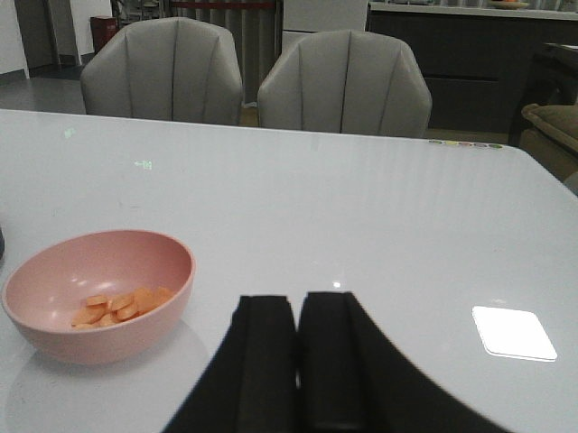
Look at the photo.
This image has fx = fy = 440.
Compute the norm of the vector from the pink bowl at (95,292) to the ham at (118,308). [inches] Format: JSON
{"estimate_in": 1.3}

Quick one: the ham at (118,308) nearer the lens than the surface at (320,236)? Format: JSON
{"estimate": true}

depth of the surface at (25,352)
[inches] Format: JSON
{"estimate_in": 13.4}

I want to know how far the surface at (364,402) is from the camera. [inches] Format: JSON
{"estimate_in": 3.1}

